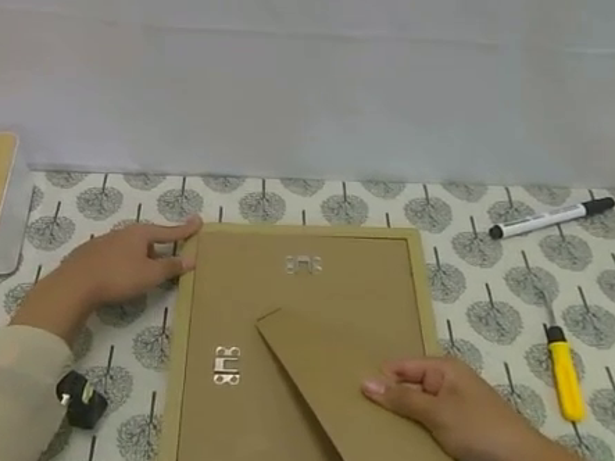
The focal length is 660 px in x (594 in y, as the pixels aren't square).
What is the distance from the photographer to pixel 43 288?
0.52m

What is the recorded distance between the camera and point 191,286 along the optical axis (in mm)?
629

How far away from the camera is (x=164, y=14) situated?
0.58 m

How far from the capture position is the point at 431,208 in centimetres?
72.0

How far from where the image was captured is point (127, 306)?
62.3cm

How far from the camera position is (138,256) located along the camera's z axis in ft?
1.88

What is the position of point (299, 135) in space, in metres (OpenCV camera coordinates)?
(-0.009, -0.110, 0.690)

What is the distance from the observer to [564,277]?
0.68m

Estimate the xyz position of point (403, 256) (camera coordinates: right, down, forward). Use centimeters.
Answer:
(9.2, 2.7, 66.9)

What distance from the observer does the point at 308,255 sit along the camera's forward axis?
653 mm

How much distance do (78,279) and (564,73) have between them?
0.49 m

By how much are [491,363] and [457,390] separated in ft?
0.43

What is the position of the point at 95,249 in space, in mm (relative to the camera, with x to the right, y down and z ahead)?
(-181, 19, 553)

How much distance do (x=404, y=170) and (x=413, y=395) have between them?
0.30m

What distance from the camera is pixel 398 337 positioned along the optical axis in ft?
2.00
